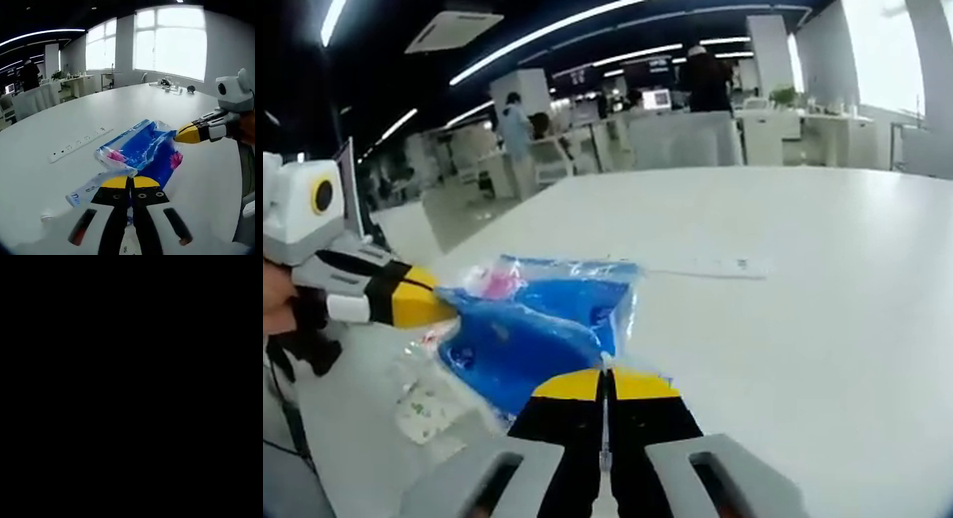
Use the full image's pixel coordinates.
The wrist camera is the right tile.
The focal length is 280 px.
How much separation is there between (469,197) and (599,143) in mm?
2621

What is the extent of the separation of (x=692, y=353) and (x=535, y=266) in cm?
19.2

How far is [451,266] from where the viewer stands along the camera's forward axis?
618 mm

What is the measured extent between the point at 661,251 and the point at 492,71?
5.502 meters

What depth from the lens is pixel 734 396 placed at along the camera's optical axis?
22.6 cm

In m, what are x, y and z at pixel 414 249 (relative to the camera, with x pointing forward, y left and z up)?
(1.711, 1.406, 0.051)

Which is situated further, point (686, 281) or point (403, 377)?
point (686, 281)

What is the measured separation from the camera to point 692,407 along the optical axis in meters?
0.228

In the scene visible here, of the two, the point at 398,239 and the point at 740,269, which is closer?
the point at 740,269

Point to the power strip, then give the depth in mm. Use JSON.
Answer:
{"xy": [702, 269], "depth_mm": 408}

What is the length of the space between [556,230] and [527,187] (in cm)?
320.5

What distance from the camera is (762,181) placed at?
0.679m

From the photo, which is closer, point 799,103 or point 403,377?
point 403,377

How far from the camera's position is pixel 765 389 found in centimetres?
22.0

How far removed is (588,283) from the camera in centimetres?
17.7

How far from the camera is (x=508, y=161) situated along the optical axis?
12.298ft

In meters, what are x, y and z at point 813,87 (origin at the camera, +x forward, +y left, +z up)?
(3.545, -3.982, 3.153)

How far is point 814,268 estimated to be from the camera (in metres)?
0.338

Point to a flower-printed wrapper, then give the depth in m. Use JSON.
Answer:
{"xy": [422, 408], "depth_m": 0.206}
